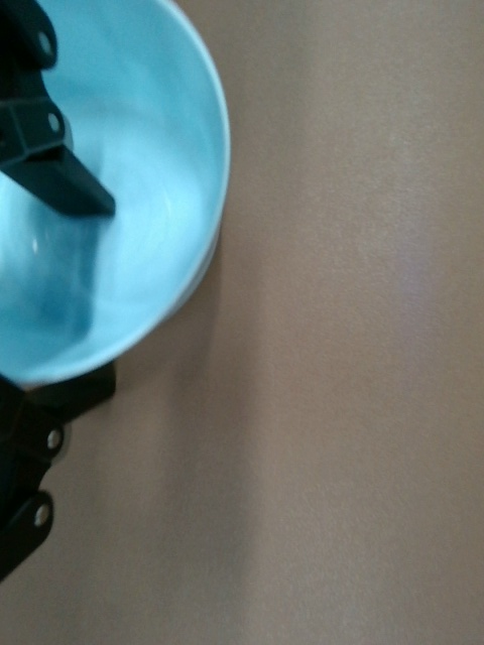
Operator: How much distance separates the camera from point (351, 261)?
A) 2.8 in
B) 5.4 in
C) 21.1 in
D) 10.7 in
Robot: B) 5.4 in
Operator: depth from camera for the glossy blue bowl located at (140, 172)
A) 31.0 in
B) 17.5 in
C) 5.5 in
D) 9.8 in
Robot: C) 5.5 in
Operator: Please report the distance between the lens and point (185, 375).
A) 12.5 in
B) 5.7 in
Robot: B) 5.7 in
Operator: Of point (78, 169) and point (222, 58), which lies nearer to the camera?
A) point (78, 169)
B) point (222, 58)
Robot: A) point (78, 169)
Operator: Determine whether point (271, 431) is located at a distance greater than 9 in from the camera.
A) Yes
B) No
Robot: B) No
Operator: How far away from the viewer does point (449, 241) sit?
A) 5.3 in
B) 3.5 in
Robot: A) 5.3 in
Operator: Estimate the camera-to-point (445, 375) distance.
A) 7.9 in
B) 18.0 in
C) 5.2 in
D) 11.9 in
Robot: C) 5.2 in
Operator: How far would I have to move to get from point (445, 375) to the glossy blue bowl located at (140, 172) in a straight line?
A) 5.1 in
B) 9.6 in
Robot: A) 5.1 in
